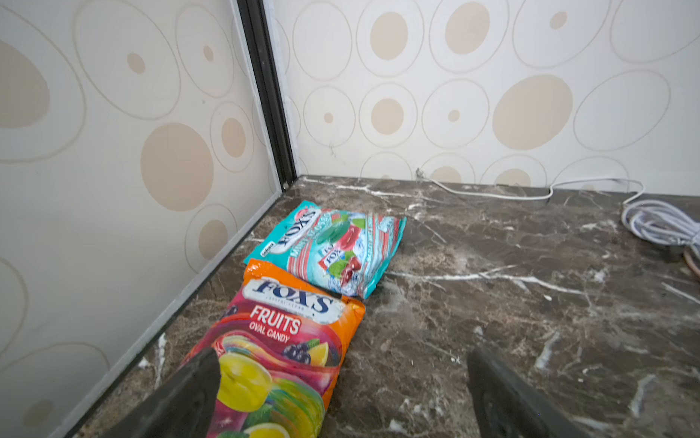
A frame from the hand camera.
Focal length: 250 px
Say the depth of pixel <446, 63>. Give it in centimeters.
39.3 centimeters or so.
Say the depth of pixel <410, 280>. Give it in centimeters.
27.5 centimeters or so.
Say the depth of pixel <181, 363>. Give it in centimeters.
19.7 centimeters or so.
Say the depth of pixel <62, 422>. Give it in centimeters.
22.3 centimeters or so.
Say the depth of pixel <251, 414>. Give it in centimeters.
16.1 centimeters or so.
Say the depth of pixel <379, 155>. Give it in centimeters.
49.3 centimeters or so.
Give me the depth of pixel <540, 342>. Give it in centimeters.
I'd estimate 21.4 centimeters.
